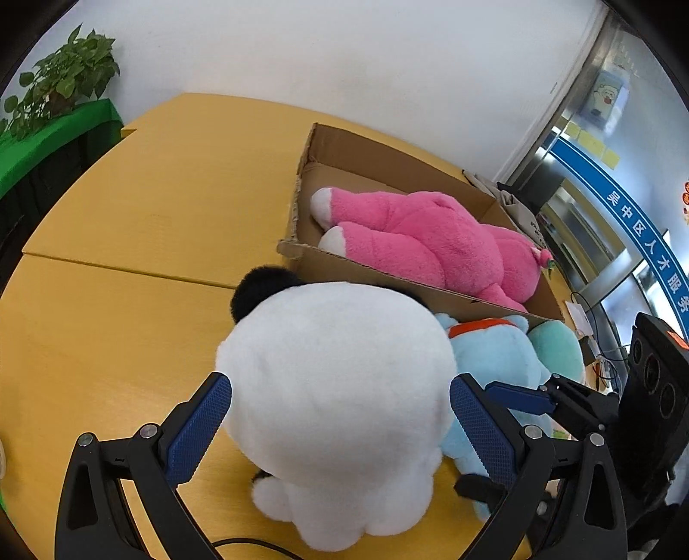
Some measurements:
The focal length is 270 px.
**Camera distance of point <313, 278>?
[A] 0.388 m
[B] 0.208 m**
B

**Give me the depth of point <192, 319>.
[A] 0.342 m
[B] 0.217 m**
B

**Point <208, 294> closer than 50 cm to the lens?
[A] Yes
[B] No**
A

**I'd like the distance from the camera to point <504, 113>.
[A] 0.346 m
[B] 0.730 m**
B

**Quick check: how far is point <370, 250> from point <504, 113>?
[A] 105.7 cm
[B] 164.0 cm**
A

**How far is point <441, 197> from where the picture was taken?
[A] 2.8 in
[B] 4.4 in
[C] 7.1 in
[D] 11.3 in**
D

